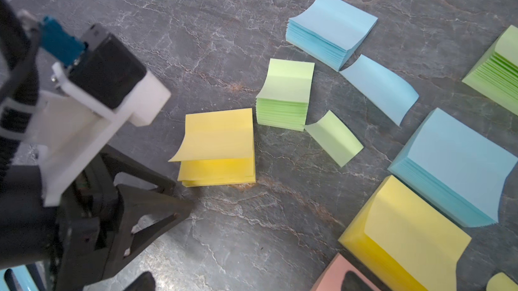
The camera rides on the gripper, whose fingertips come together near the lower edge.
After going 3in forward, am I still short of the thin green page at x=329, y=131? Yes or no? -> Yes.
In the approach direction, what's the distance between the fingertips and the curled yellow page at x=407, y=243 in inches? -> About 2.7in.
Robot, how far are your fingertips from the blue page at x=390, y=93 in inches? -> About 9.4in.
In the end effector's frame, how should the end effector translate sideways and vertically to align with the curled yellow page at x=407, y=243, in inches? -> Right: 5.2in, then down: 1.8in.
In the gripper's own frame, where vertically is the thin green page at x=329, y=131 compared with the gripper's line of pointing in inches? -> Up: 0.6in.
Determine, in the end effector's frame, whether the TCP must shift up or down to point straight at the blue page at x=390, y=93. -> Up.
